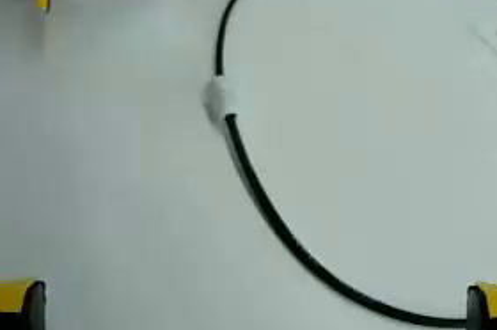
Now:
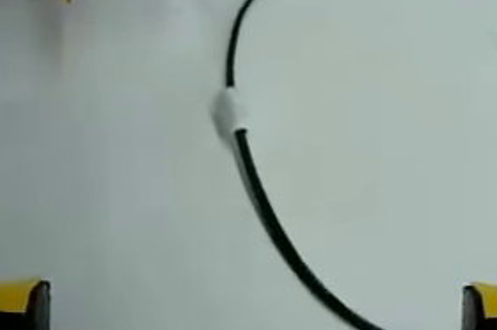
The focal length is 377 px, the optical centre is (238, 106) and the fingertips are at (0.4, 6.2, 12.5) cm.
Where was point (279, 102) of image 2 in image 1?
[267, 91]
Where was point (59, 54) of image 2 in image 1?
[51, 52]
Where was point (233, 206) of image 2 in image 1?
[225, 189]
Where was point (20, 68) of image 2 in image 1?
[13, 67]
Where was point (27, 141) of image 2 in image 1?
[19, 130]
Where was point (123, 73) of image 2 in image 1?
[114, 65]
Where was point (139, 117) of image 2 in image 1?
[130, 105]
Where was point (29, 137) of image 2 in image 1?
[20, 127]
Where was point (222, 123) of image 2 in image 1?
[213, 110]
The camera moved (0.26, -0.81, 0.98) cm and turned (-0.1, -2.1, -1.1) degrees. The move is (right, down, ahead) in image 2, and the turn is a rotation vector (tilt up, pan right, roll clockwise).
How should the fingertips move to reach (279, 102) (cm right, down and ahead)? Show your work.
In image 1: (267, 91)
Lens distortion: small
Corrected for the turn = (267, 91) rotated by (0.1, 2.1, 1.1) degrees = (281, 91)
Disparity in y = 91 - 102 = -11 px
Pixels from centre = 91 - 106 = -15 px
Depth = (focal length * move down - pixels from centre * move ahead) / disparity = (377 * (-0.81) - (-15) * 0.98) / (-11) = (-305.37 - (-14.7)) / (-11) = -290.67 / (-11) = 26.4 cm
Right of the camera = (x - centre x) * depth / focal length = (279 - 238) * 26.4 / 377 = 2.9 cm
Down from the camera = (y - centre y) * depth / focal length = (102 - 106) * 26.4 / 377 = -0.3 cm
From the fingertips = (right, down, depth) - fingertips = (2.9, -0.3, 26.4) - (0.4, 6.2, 12.5) = (2.5, -6.5, 13.9) cm
Is that point where the fingertips would close? no
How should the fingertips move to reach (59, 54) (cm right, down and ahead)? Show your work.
In image 1: (51, 52)
Lens distortion: too large to triangulate
Depth ≈ 29.6 cm
Right of the camera ≈ -15.4 cm
Down from the camera ≈ -4.5 cm
From the fingertips = (right, down, depth) - fingertips = (-15.4, -4.5, 29.6) - (0.4, 6.2, 12.5) = (-15.8, -10.7, 17.1) cm
Is that point where the fingertips would close? no
